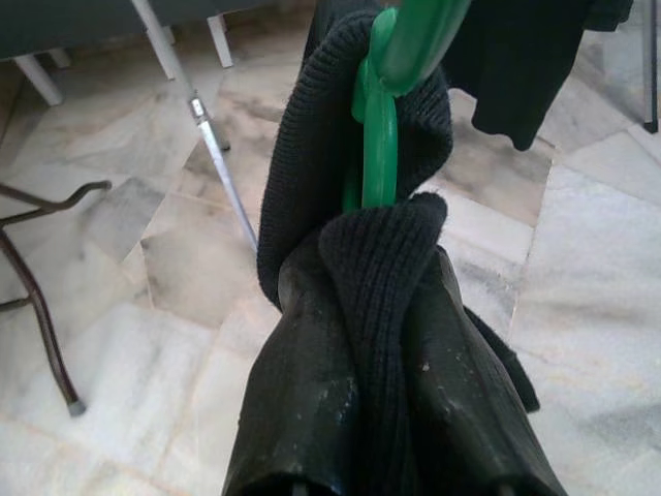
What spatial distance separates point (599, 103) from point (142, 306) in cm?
128.4

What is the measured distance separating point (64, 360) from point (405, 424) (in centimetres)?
97.2

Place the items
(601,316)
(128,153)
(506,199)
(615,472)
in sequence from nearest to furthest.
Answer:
(615,472), (601,316), (506,199), (128,153)

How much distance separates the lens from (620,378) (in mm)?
741

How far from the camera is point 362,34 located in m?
0.072

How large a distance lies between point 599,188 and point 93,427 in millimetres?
1192

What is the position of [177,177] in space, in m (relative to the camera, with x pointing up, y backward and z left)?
(0.195, -1.089, 0.402)

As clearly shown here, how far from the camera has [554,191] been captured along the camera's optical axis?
96.7cm

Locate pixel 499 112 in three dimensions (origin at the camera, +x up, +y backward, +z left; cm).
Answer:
(32.5, -95.7, -39.8)

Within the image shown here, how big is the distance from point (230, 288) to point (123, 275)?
0.256m

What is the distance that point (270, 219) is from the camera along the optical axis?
0.352 feet

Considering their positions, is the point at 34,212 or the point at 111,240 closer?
the point at 34,212

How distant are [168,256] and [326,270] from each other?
948 millimetres

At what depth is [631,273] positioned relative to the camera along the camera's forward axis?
0.842 m

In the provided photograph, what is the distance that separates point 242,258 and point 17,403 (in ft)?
1.683

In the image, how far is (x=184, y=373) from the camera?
0.798 metres

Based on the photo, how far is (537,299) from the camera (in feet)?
2.710

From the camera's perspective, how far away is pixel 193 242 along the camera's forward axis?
0.962m

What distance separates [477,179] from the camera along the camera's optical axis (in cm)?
100.3

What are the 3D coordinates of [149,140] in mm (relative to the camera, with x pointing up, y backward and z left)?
(321, -1185, 519)

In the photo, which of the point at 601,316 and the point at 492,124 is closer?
the point at 601,316

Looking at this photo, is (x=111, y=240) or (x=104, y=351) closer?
(x=104, y=351)

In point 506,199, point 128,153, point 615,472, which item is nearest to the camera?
point 615,472
